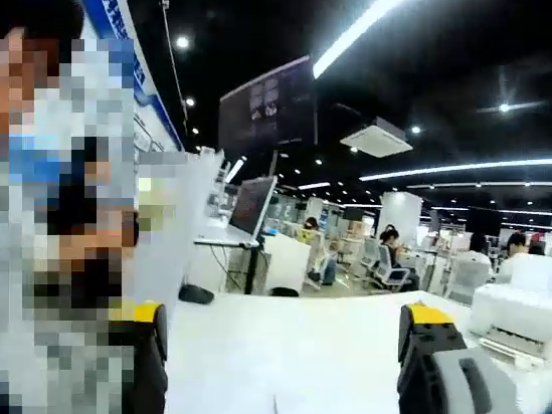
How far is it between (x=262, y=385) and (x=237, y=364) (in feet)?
0.25

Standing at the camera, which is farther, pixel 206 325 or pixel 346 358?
pixel 206 325

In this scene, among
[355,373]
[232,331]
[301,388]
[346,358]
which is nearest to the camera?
[301,388]

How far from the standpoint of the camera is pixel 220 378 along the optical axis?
26.9 centimetres

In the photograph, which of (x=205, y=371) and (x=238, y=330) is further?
(x=238, y=330)

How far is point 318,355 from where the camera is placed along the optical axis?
0.40 meters

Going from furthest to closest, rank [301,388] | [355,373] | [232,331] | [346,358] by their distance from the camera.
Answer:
[232,331]
[346,358]
[355,373]
[301,388]

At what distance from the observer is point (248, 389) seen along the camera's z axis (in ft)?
0.83

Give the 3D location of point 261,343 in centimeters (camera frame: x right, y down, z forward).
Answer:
(-3.6, 32.6, 43.1)

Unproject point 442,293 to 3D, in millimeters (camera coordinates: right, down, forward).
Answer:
(2241, 1159, 2004)

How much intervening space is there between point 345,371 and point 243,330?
0.28 meters

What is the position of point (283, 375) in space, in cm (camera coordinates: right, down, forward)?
(1.1, 32.1, 31.0)

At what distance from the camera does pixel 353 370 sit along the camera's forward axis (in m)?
0.33

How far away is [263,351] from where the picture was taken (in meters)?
0.39

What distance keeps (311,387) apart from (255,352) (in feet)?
0.51

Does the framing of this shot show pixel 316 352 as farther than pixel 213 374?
Yes

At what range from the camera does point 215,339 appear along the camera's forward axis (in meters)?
0.41

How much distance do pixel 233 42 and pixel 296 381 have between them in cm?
274.9

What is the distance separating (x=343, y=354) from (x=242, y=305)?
36.9 cm

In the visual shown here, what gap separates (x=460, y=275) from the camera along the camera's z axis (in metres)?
1.88

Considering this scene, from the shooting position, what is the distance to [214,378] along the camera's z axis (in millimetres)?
266

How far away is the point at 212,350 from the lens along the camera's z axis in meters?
0.36

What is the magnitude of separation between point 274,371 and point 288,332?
0.624ft
